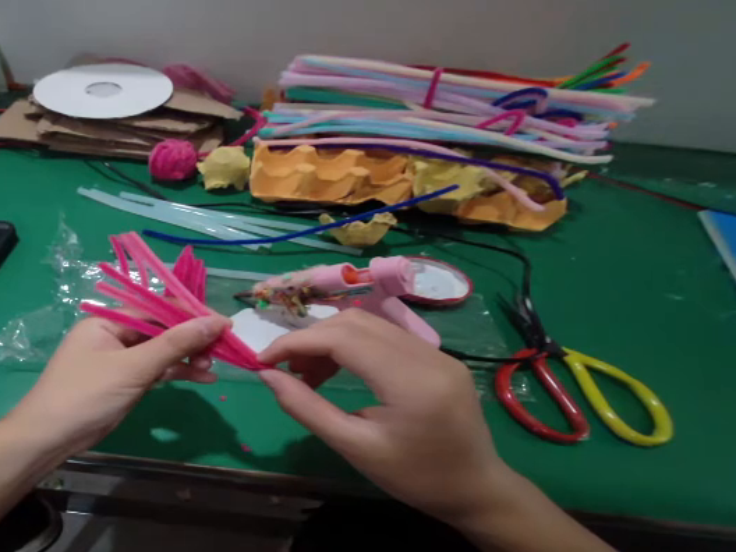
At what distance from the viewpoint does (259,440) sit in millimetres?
245

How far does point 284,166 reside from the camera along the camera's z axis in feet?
1.498

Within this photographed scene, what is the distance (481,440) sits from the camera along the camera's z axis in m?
0.182

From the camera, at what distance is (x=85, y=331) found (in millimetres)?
172

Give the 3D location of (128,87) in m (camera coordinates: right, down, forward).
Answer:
(-0.247, -0.274, 0.466)

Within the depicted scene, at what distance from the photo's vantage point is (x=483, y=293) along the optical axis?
1.453ft

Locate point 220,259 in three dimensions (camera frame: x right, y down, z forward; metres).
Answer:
(-0.121, -0.023, 0.382)

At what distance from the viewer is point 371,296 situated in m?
0.305

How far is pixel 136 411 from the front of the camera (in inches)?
9.23

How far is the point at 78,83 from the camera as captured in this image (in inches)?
17.74

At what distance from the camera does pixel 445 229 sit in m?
0.506

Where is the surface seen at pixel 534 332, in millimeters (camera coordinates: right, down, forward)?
(115, 60, 409)

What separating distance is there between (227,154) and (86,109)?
0.165m

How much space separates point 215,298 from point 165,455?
16.2 cm

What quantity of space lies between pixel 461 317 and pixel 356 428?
0.812 feet
